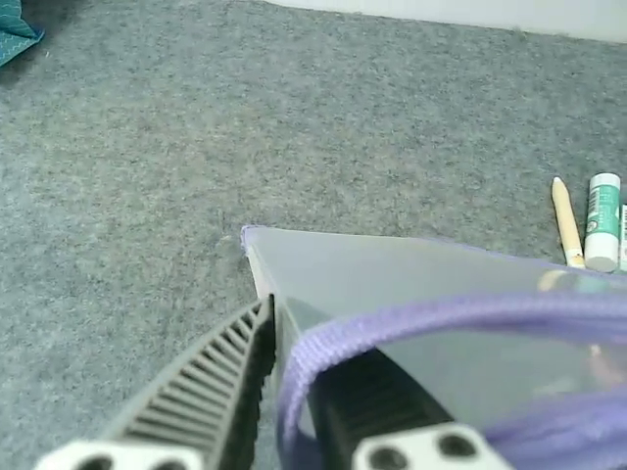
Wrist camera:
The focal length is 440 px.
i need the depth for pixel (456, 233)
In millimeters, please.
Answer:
322 millimeters.
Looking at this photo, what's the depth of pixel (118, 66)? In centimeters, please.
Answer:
39.2 centimeters.
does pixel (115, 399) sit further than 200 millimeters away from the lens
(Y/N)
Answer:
Y.
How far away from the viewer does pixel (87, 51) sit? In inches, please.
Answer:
15.8 inches.
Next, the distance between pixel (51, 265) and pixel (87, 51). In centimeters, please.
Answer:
22.0 centimeters.
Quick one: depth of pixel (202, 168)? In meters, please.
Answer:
0.338 meters.
